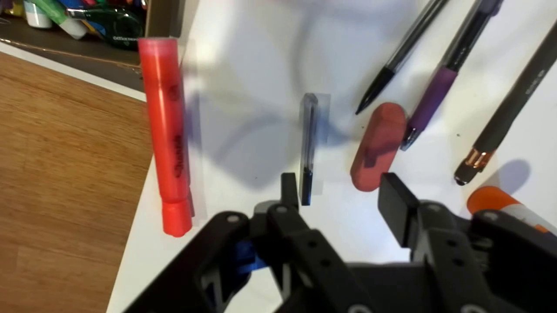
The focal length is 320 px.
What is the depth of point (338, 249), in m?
0.255
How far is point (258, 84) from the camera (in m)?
0.190
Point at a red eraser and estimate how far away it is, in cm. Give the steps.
Pixel: (381, 140)
Edges: (361, 190), (396, 103)
Size in the image = sqrt((396 - 361)**2 + (190 - 103)**2) = 94 px
Actual size ~ 6.0 cm
Depth = focal length * actual size / size in the image = 320 * 6.0 / 94 = 20.4 cm
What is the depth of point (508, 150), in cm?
22.5
